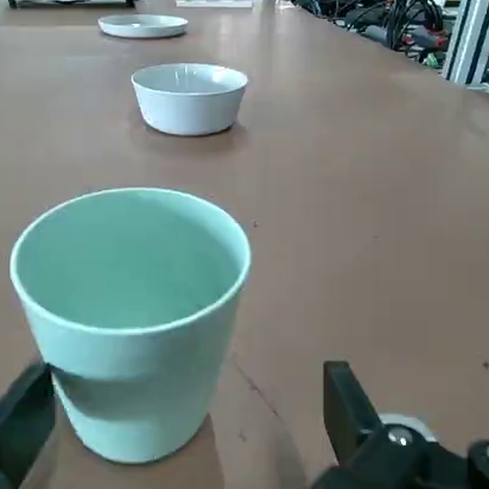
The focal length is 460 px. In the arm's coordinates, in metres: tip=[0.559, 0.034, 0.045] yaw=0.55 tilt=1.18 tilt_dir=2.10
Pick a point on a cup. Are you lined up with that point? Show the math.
Cup: at (127, 275)
Where the gripper would land if it went straight down: (192, 415)
Error right in the picture ≈ -0.029 m
Error up in the picture ≈ 0.043 m
Picture right, in the arm's axes = (cos(yaw), sin(yaw)) = (cos(0.55), sin(0.55)) = (0.853, 0.523)
Picture up, in the arm's axes = (-sin(yaw), cos(yaw)) = (-0.523, 0.853)
Move = error right × picture right + error up × picture up = -0.029 × (0.853, 0.523) + 0.043 × (-0.523, 0.853) = (-0.047, 0.022) m
Goal = tip + move = (0.559, 0.034) + (-0.047, 0.022) = (0.512, 0.056) m
Length of the move = √((-0.047)² + 0.022²) = 0.052 m
Lined up (within 0.02 m)? 0.052 ≥ 0.02, so no
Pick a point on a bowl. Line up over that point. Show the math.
Bowl: at (188, 100)
Where the gripper would land if it went straight down: (192, 415)
Error right in the picture ≈ -0.018 m
Error up in the picture ≈ 0.308 m
Picture right, in the arm's axes = (cos(yaw), sin(yaw)) = (cos(0.55), sin(0.55)) = (0.853, 0.523)
Picture up, in the arm's axes = (-sin(yaw), cos(yaw)) = (-0.523, 0.853)
Move = error right × picture right + error up × picture up = -0.018 × (0.853, 0.523) + 0.308 × (-0.523, 0.853) = (-0.176, 0.253) m
Goal = tip + move = (0.559, 0.034) + (-0.176, 0.253) = (0.383, 0.287) m
Length of the move = √((-0.176)² + 0.253²) = 0.308 m
Lined up before the move (within 0.02 m)? 0.308 ≥ 0.02, so no
